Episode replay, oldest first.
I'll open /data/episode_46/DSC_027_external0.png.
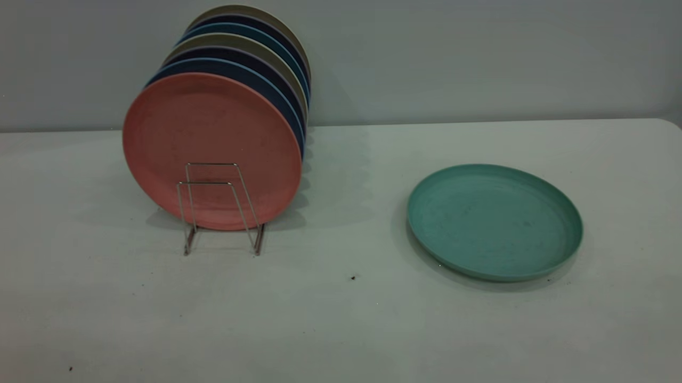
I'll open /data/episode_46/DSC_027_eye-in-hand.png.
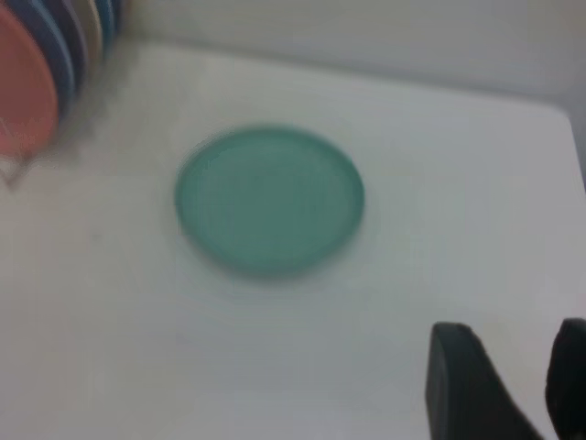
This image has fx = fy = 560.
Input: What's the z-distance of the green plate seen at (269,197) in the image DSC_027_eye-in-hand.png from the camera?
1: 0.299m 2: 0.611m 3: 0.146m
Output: 2
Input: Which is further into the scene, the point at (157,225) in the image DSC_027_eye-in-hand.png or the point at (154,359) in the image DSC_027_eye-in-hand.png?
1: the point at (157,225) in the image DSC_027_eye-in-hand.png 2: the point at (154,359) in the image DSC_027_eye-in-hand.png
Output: 1
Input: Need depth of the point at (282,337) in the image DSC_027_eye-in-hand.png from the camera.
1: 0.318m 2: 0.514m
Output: 2
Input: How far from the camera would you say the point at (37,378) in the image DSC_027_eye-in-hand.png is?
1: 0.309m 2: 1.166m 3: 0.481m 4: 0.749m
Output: 3
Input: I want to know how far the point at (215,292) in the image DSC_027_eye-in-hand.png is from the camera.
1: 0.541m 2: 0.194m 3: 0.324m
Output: 1
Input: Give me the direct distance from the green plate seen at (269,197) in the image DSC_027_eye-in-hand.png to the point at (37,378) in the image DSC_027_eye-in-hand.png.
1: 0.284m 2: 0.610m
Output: 1
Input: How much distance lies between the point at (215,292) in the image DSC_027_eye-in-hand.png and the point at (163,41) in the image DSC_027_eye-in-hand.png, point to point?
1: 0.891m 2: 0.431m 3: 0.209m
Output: 2
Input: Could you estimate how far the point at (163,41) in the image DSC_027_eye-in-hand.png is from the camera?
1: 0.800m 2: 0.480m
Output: 1
